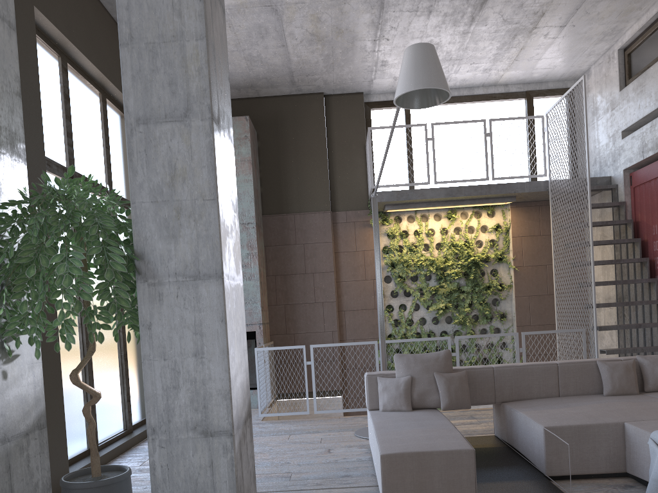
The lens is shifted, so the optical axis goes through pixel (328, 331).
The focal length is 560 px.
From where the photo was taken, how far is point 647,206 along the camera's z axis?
7887mm

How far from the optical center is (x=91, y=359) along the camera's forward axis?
5.94 metres

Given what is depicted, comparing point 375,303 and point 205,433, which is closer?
point 205,433

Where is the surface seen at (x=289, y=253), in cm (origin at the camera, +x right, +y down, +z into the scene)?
(-67, -132, 952)

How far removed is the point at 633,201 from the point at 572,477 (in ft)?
18.1

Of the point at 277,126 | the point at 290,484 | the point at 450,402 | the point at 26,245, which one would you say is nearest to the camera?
the point at 26,245

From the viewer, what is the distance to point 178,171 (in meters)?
2.57

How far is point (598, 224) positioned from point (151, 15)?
7.26 metres

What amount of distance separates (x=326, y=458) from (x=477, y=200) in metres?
5.34

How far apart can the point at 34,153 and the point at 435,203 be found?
19.5ft

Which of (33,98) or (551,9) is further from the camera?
(551,9)

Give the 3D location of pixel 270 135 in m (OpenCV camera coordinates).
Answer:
(-0.98, -3.30, 9.47)

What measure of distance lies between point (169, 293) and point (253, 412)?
6.07 meters

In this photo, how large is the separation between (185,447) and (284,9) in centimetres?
612

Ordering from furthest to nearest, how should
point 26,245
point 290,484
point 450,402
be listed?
point 450,402 > point 290,484 > point 26,245

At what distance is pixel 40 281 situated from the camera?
2480 millimetres

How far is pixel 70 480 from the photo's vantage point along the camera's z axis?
2.86 metres

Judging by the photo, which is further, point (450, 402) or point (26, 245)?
point (450, 402)

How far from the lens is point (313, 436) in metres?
6.56

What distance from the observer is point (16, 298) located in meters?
2.42

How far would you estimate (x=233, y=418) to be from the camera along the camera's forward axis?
8.58ft

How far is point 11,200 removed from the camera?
8.99 ft

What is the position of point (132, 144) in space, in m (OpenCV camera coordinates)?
(-0.90, -0.85, 2.57)
